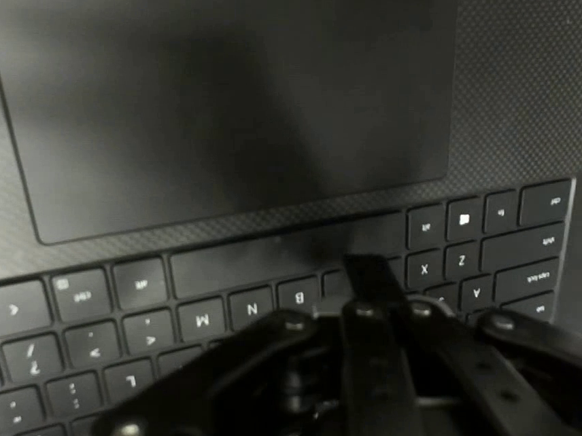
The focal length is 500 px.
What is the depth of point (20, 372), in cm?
16.5
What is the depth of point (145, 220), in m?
0.163
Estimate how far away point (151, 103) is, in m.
0.152
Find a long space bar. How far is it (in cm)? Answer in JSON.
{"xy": [220, 267], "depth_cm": 17.7}
